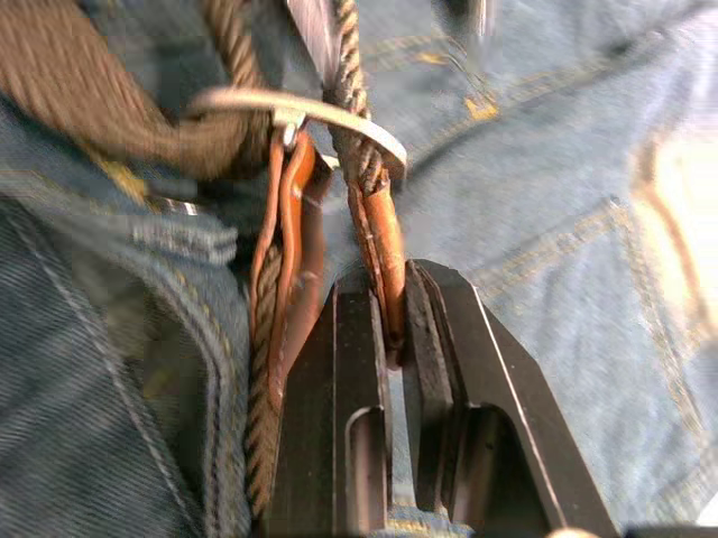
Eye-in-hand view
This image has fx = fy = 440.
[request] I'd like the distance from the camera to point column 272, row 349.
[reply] 9.0 cm.
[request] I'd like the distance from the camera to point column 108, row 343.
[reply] 10.9 cm.
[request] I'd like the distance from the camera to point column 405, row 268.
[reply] 8.6 cm.
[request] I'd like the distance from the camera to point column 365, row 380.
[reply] 6.2 cm.
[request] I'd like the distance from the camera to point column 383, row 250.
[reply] 8.3 cm.
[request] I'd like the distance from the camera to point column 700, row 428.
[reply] 22.3 cm.
